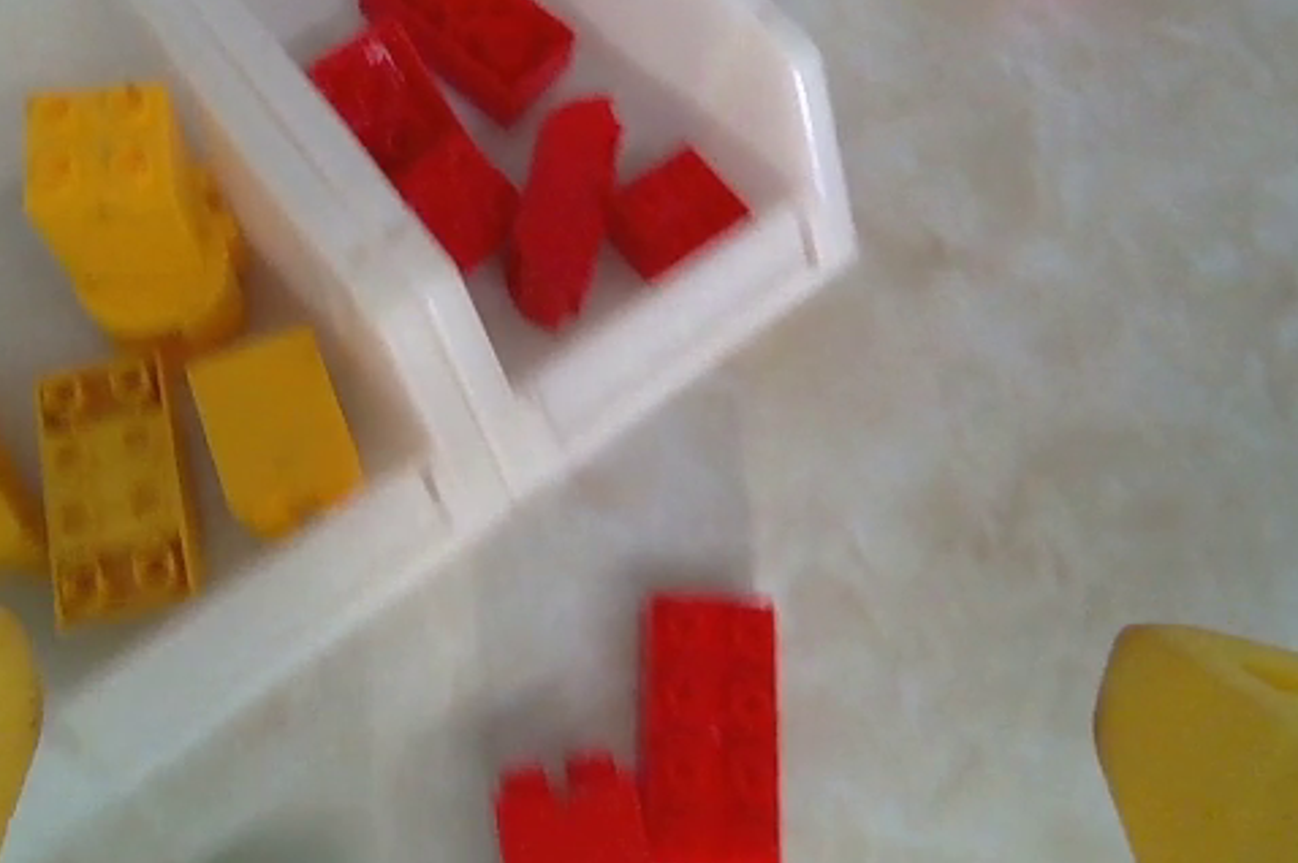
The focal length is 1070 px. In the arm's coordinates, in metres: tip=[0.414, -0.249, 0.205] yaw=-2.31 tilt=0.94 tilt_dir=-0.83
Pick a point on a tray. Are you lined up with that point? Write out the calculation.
Tray: at (794, 169)
Going straight down, the gripper lands at: (467, 781)
Error right in the picture: about 0.078 m
Error up in the picture: about 0.146 m
Picture right, in the arm's axes = (cos(yaw), sin(yaw)) = (cos(-2.31), sin(-2.31)) = (-0.674, -0.739)
Picture up, in the arm's axes = (-sin(yaw), cos(yaw)) = (0.739, -0.674)
Move = error right * picture right + error up * picture up = 0.078 * (-0.674, -0.739) + 0.146 * (0.739, -0.674) = (0.055, -0.156) m
Target = tip + move = (0.414, -0.249) + (0.055, -0.156) = (0.469, -0.405) m
Length of the move = sqrt(0.055^2 + (-0.156)^2) = 0.165 m
Lined up (within 0.02 m)? 0.165 >= 0.02, so no
